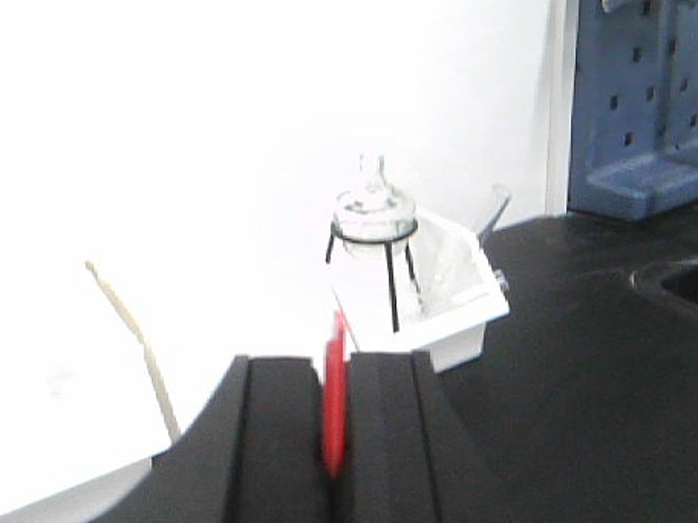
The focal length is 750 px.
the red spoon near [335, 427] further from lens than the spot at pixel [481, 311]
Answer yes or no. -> no
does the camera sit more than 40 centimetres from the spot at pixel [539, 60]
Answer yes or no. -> yes
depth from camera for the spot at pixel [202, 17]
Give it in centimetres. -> Roughly 67.8 centimetres from the viewpoint.
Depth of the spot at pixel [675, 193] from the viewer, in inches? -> The depth is 38.3 inches.
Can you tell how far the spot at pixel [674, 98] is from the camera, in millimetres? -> 1048 millimetres from the camera.
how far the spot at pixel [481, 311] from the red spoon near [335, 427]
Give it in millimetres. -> ~585 millimetres
